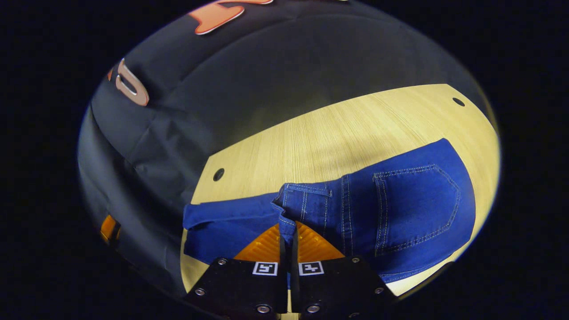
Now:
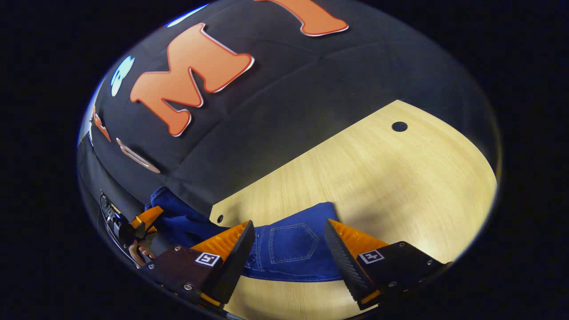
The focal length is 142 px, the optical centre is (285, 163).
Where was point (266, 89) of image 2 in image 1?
out of view
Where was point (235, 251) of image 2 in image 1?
on the gripper
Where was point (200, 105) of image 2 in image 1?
out of view
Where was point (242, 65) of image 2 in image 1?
out of view
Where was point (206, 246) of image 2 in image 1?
on the gripper
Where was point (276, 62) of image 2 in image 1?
out of view
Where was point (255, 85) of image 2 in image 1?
out of view
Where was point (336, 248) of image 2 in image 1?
on the gripper
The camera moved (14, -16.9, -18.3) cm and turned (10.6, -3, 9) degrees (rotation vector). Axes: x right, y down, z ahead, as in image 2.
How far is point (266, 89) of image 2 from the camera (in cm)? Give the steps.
Same point in image 1: out of view, so can't triangulate
Depth by eye ≈ 32.9 cm
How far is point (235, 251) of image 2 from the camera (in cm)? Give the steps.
Same point in image 1: it moves with the camera, so can't triangulate
Depth by eye ≈ 8.2 cm
